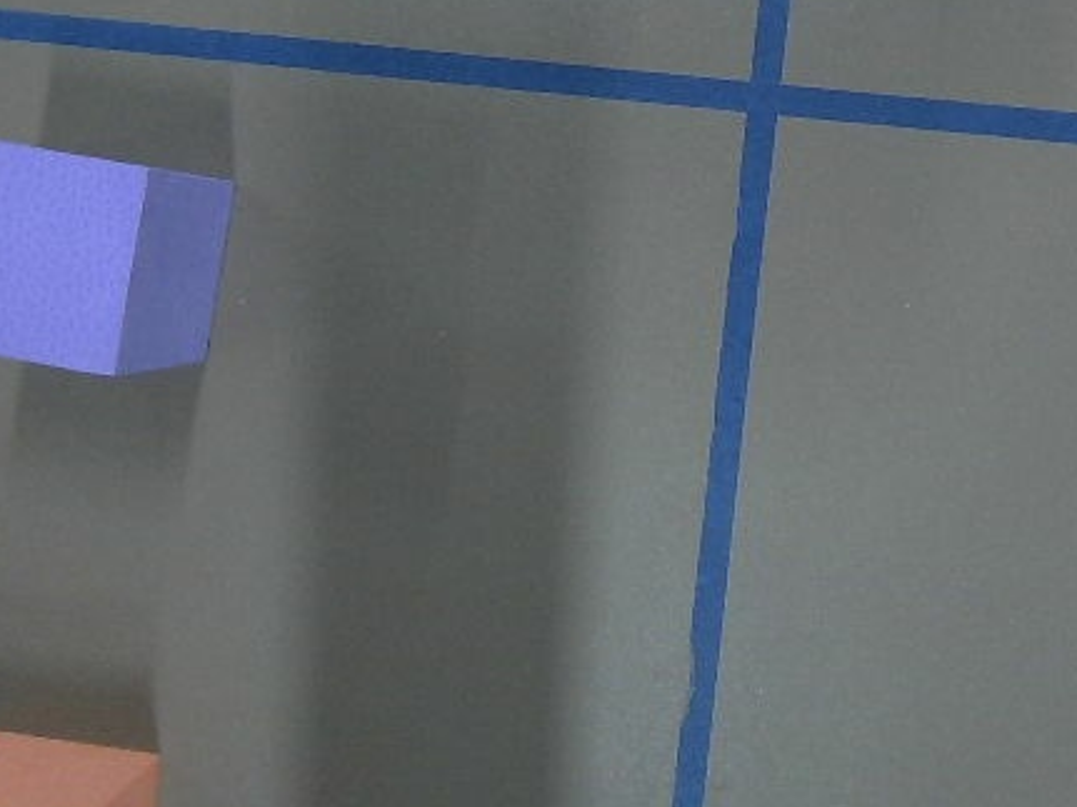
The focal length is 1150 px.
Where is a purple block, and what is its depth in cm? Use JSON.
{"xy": [68, 261], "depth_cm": 32.7}
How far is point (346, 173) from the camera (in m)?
0.38
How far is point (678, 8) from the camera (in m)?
0.38
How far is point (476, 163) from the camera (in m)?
0.38
